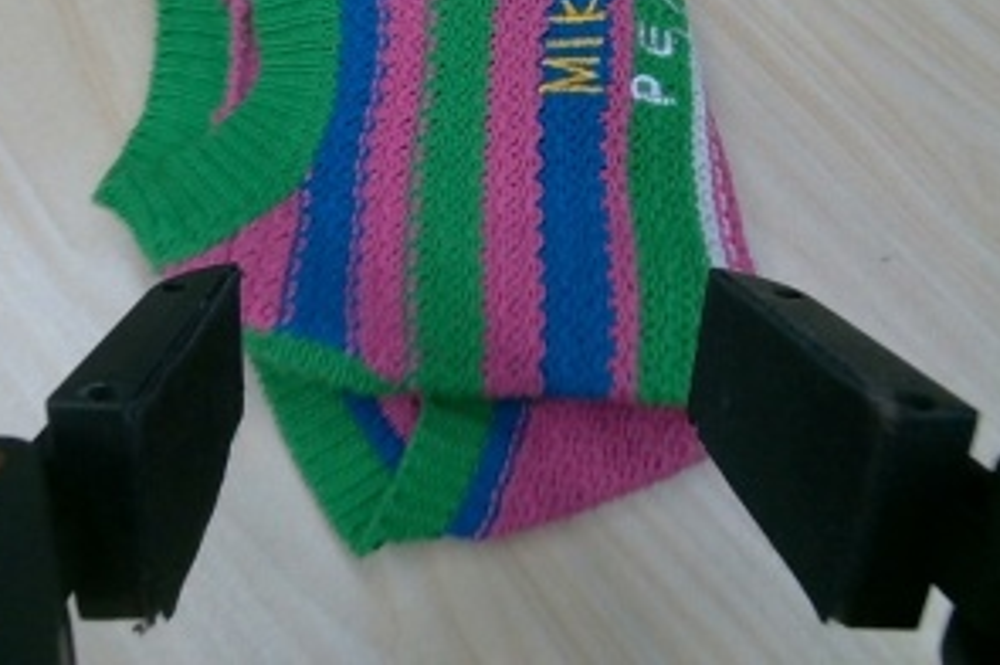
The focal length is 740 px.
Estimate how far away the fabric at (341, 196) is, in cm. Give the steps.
Real size ≈ 14.1 cm
Edge pixels: (145, 249), (701, 100)
Apparent size = √((701 − 145)² + (249 − 100)²) = 576 px
Distance from the camera = focal length × real size / apparent size = 740 × 14.1 / 576 = 18.1 cm
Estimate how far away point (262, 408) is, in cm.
18.6
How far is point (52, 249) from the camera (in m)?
0.20
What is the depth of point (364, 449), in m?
0.18
